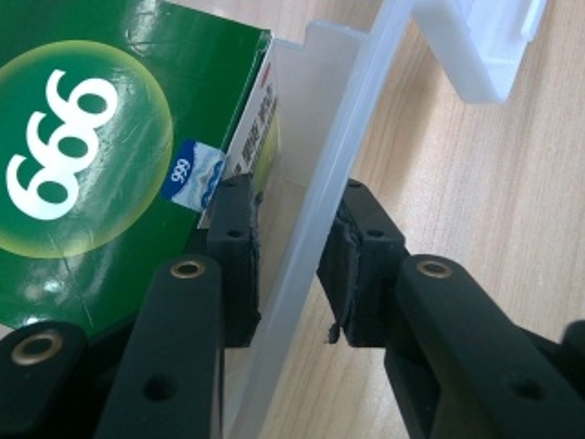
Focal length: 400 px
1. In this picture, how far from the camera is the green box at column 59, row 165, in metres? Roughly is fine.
It's 0.09 metres away.
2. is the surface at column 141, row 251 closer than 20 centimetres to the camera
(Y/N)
Y
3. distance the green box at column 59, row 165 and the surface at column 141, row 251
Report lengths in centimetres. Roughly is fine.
It's about 3 centimetres.
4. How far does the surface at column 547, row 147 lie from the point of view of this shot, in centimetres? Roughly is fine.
17 centimetres, roughly.
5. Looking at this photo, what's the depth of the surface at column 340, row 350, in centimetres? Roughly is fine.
Roughly 16 centimetres from the viewpoint.
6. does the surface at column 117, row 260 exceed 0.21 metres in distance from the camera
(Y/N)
N
